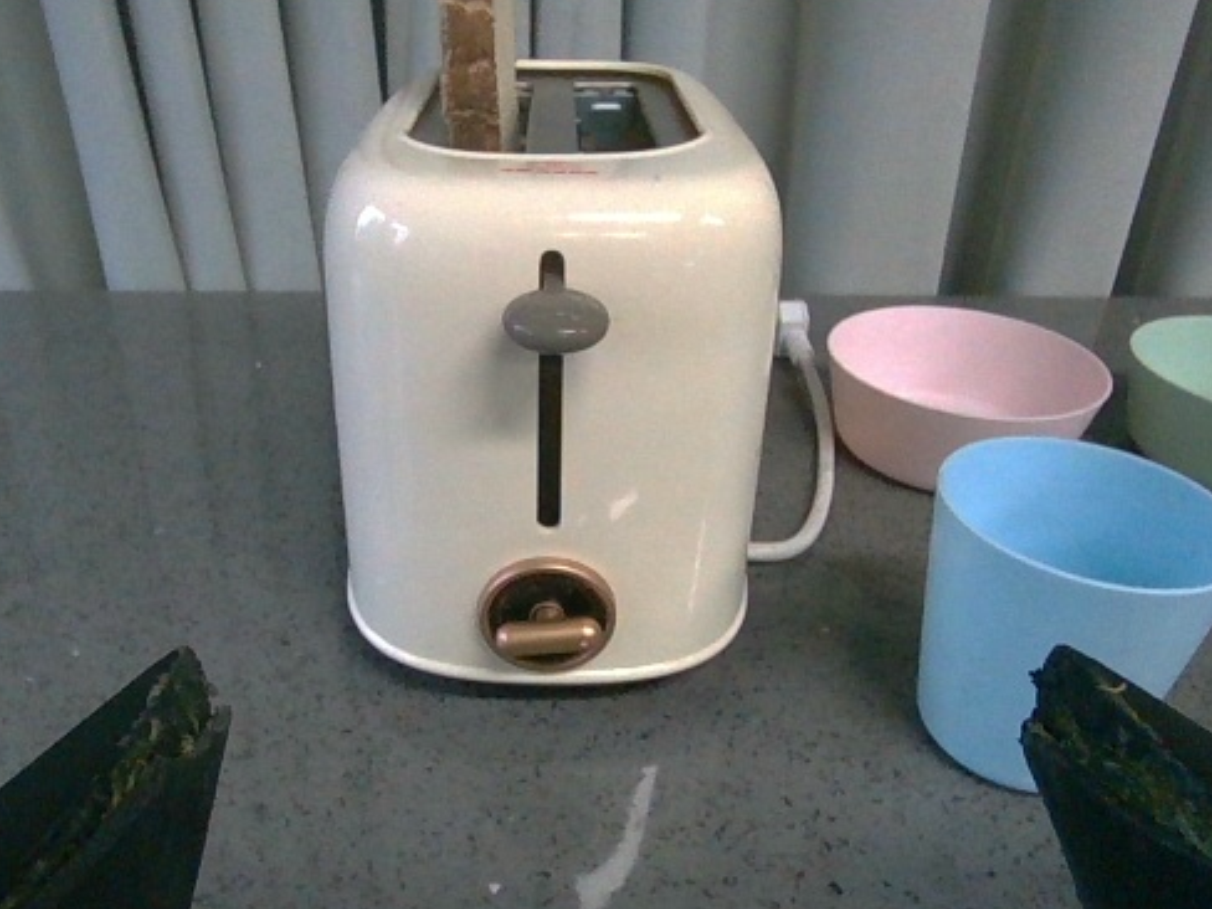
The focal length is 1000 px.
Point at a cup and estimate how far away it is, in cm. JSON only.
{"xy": [1081, 545], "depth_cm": 29.9}
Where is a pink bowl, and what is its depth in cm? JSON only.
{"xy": [927, 378], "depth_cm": 49.1}
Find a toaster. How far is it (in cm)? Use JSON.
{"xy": [552, 309], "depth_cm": 22.1}
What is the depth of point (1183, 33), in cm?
53.0
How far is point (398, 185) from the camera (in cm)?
24.8
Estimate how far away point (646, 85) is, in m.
0.383
